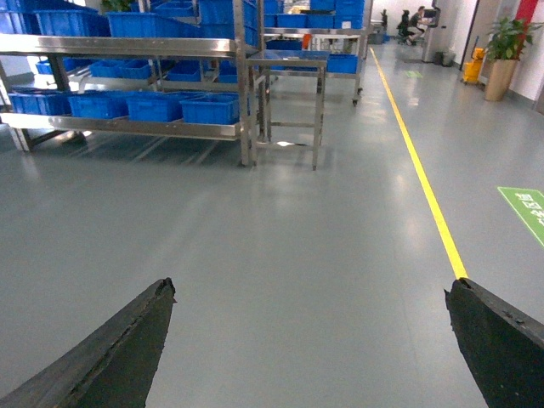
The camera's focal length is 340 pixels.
Would you say the surface at [139, 344] is behind the surface at [239, 73], depth-wise, from the camera's view? Answer: No.
Would you say the surface at [42, 31] is behind the surface at [480, 324], depth-wise, from the camera's view? Answer: Yes.
Would you say the surface at [499, 323] is behind the surface at [509, 218], depth-wise, from the camera's view? Answer: No.
What is the true 3D distance from the surface at [480, 324] to the surface at [467, 341] in millimeters? Tell me briefly. Answer: distance from the surface at [480, 324] to the surface at [467, 341] is roughly 9 millimetres
camera to the surface at [467, 341] distance pls
Answer in millimeters. Tell me briefly. Answer: The depth of the surface at [467, 341] is 91 millimetres.
